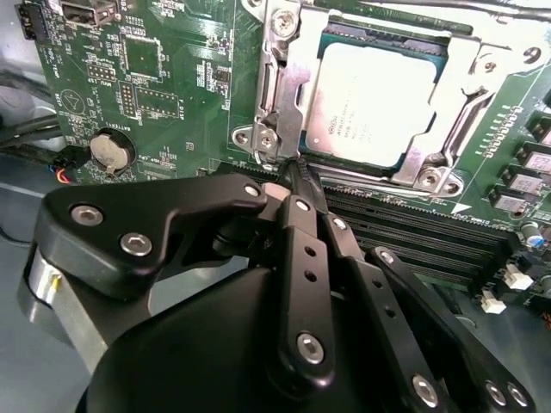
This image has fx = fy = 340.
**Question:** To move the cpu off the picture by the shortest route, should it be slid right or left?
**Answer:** right

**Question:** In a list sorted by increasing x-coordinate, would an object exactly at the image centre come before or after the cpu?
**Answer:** before

